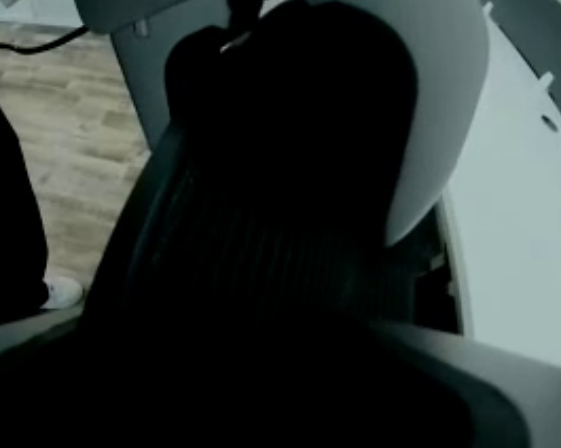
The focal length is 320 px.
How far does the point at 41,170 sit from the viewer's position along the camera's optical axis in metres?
1.137

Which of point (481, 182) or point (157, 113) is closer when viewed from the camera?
point (157, 113)

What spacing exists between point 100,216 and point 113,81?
2.597 feet

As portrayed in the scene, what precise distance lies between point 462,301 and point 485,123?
46.1 centimetres

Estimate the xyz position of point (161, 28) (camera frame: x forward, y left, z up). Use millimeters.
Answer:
(93, 41, 69)

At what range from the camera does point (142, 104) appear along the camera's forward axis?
11.0 centimetres

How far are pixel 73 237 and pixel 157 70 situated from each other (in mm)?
1237

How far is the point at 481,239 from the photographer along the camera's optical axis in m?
0.536

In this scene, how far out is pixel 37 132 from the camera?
1.196 meters

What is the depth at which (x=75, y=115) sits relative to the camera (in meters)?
1.276

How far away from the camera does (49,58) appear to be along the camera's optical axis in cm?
136.6

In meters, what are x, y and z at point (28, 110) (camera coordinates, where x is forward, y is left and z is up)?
(1.220, 1.260, 0.528)

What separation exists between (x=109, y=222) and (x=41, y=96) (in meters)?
0.869

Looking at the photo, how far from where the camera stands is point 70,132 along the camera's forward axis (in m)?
1.239

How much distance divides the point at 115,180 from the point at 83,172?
15.7cm

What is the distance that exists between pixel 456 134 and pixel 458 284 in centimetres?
47.5

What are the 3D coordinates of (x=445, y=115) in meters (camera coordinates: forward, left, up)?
(0.104, -0.059, 0.036)

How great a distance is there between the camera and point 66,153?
1.195 m

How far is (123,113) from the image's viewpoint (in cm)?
134.4
